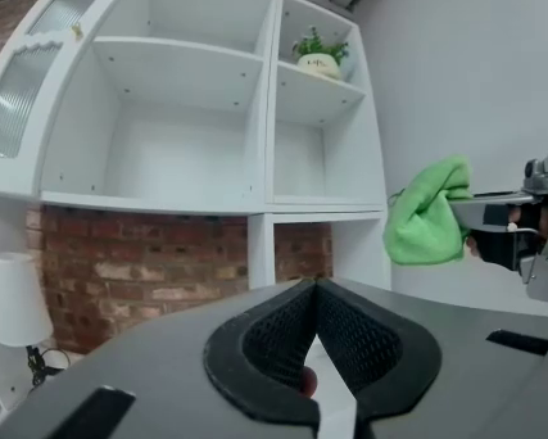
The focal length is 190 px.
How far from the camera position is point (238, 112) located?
54.6 cm

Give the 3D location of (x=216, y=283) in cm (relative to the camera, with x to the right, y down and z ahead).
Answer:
(-18.0, 19.8, 60.7)

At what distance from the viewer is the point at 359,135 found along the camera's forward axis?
46.2 cm

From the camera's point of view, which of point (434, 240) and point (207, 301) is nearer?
point (434, 240)

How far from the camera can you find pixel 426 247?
0.147 metres

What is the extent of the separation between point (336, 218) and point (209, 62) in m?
0.437

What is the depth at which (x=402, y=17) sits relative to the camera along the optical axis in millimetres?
497

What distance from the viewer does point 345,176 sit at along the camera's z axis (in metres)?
0.535

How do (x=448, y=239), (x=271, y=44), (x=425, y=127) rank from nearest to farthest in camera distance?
(x=448, y=239) → (x=271, y=44) → (x=425, y=127)

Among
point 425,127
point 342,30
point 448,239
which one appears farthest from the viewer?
point 425,127

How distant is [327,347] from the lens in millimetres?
99

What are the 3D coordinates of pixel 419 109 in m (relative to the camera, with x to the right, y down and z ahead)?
(0.578, -0.431, 0.563)

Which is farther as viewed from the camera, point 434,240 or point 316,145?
point 316,145

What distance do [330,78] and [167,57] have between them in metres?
0.379

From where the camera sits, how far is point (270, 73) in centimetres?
33.8

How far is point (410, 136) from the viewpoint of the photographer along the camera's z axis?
0.627m

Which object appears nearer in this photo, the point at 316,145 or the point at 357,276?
the point at 357,276

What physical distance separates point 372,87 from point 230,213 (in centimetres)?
98.1

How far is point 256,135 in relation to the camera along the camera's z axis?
1.183ft

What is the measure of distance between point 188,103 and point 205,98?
65 millimetres

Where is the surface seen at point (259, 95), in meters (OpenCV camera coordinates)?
(-0.036, -0.246, 0.344)

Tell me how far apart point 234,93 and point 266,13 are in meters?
0.298

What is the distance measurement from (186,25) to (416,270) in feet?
4.096
